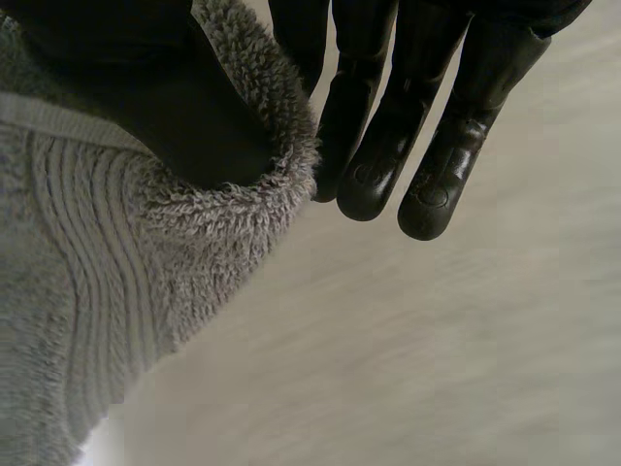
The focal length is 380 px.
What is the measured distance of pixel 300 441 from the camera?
0.600m

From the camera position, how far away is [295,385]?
0.599 meters

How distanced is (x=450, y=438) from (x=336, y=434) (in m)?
0.183

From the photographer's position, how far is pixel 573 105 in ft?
1.693

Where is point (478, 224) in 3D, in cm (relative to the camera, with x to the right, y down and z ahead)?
(26.0, -0.8, 57.7)

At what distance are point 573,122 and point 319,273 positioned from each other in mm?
417

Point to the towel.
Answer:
(108, 282)

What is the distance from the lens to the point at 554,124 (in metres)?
0.522

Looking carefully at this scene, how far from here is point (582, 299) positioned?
1.910ft

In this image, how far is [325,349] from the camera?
0.600 metres

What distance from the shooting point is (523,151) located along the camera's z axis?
0.533 metres

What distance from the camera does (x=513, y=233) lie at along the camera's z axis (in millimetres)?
578

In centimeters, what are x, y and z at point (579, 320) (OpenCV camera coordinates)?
(42.3, 14.1, 58.7)

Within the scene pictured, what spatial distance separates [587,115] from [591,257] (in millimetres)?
213

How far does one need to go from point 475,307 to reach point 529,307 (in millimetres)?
82
